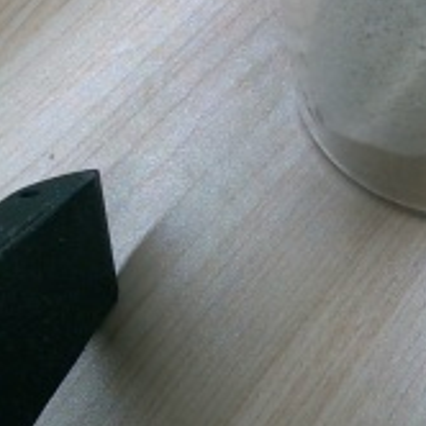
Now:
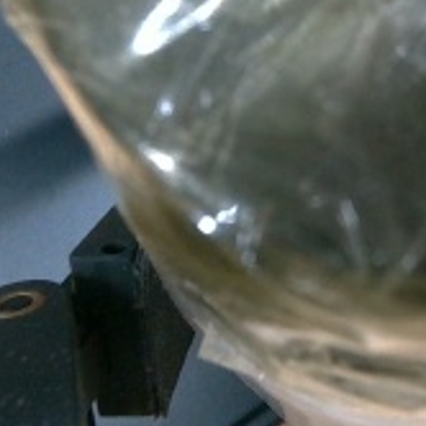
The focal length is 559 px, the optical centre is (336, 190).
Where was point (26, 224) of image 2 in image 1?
out of view
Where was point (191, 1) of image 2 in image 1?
out of view
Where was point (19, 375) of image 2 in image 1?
on the gripper
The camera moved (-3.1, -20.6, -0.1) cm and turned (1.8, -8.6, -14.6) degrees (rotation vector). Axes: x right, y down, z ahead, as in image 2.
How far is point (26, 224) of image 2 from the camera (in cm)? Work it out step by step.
Same point in image 1: out of view, so can't triangulate
Estimated depth ≈ 18.0 cm
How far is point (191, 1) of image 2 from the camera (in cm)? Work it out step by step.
Same point in image 1: out of view, so can't triangulate
Estimated depth ≈ 13.4 cm
